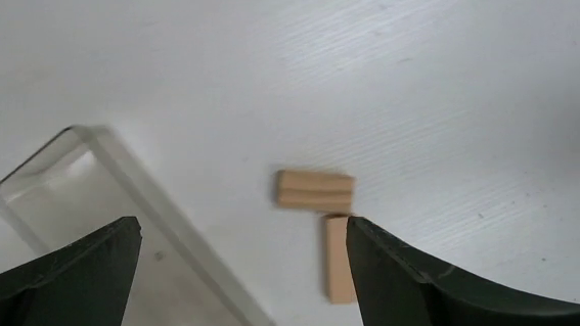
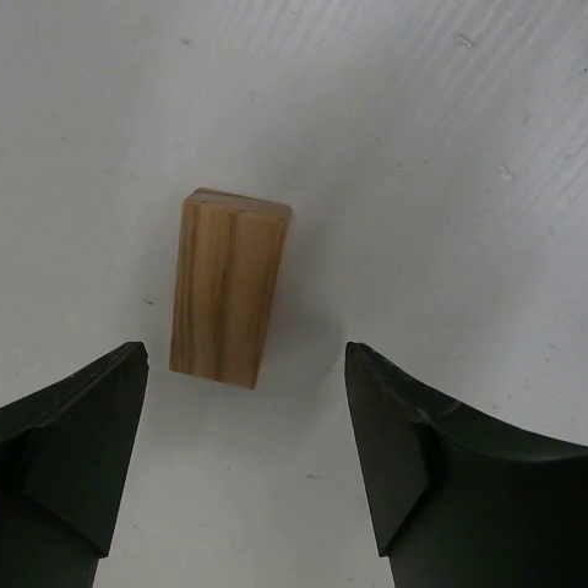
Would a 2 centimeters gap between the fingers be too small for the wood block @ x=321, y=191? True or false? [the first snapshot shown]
True.
